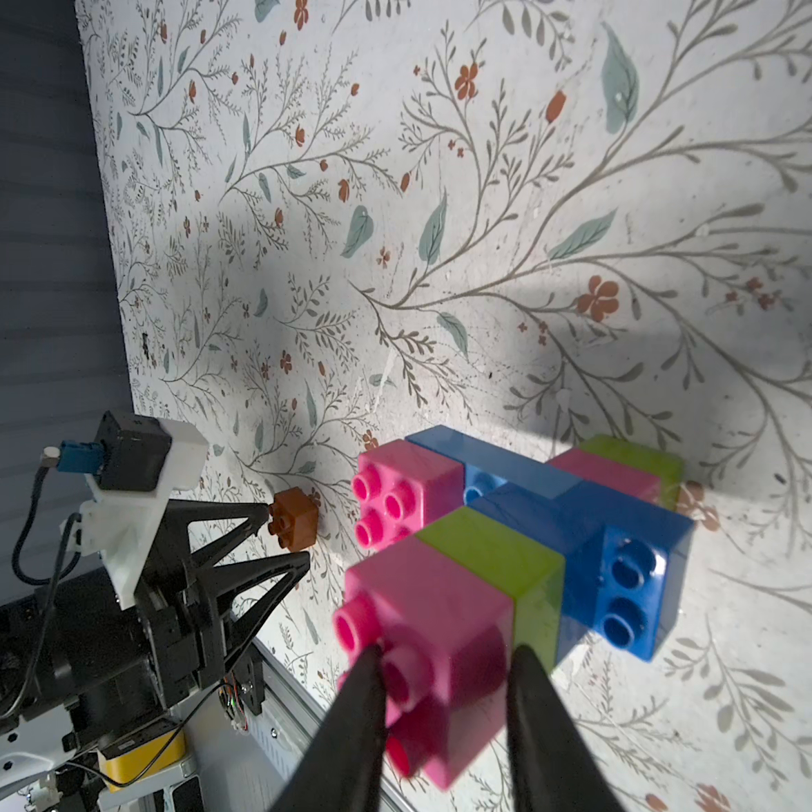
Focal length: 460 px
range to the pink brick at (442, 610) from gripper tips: 0.6 inches
